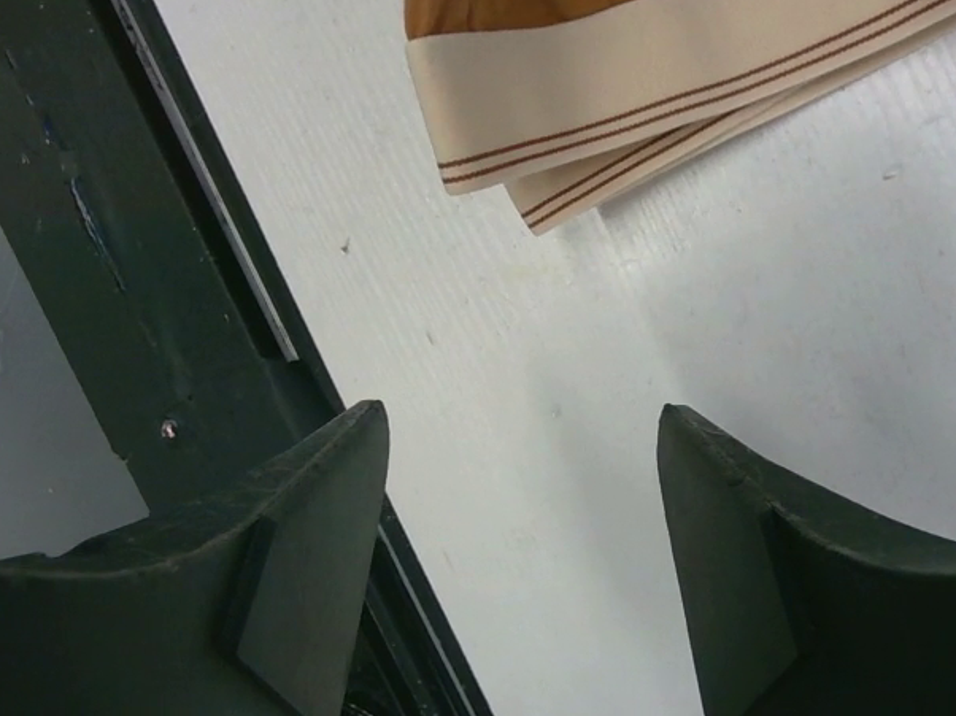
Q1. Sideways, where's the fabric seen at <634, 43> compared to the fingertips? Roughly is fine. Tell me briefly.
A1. 32 millimetres to the right to line up with the fabric seen at <634, 43>.

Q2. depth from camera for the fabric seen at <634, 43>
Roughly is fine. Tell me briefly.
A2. It's 194 millimetres away.

